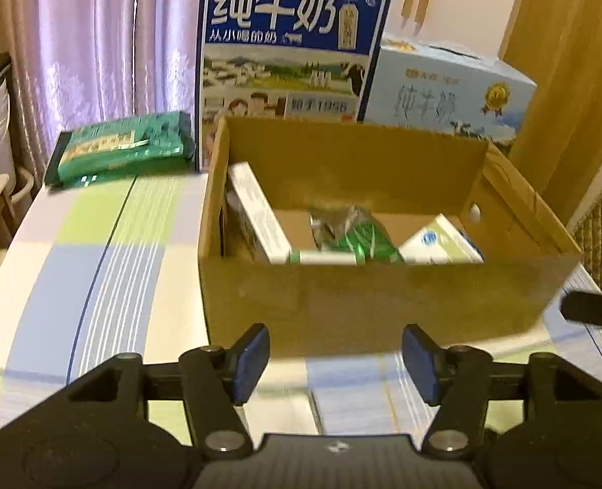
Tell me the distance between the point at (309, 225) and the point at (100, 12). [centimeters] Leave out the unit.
119.7
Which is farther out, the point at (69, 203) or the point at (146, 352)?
point at (69, 203)
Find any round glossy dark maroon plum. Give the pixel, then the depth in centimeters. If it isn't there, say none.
none
